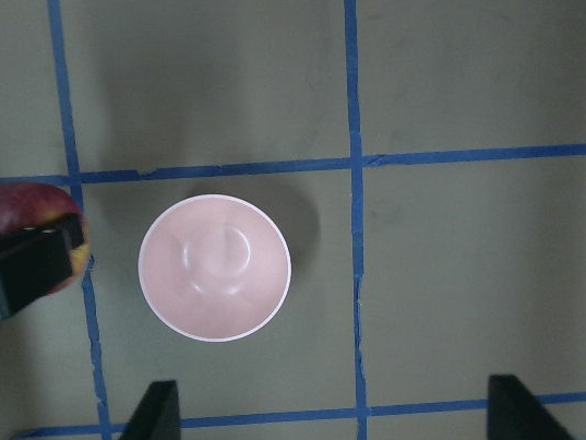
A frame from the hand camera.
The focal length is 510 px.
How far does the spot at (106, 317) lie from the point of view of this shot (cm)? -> 45.9
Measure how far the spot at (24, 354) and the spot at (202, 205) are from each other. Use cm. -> 21.9
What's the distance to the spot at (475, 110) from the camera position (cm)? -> 43.2
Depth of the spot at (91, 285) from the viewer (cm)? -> 45.2
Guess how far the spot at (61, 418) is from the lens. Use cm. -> 47.4
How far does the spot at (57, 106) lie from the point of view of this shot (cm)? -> 42.1
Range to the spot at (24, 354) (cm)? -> 46.1
